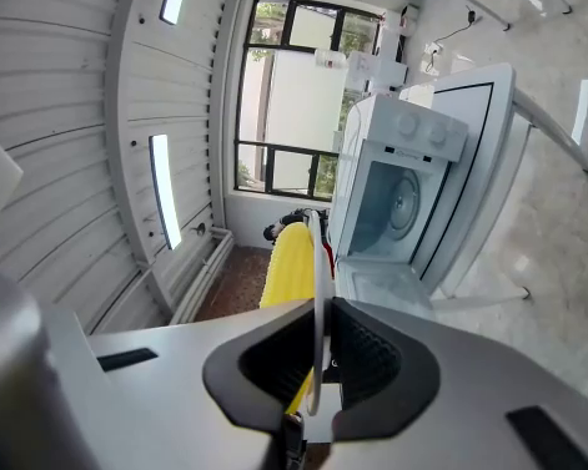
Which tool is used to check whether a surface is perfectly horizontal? A spirit level
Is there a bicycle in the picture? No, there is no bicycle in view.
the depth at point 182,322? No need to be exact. about 8 feet
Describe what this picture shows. A sideways view from a gripper shows a thin white item between dark jaws with a bumpy yellow object beside it, near an open white microwave in a room with a large window.
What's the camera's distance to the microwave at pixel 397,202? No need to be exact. about 2 feet
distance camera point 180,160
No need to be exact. about 8 feet
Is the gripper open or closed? The gripper is closed on a thin white object.
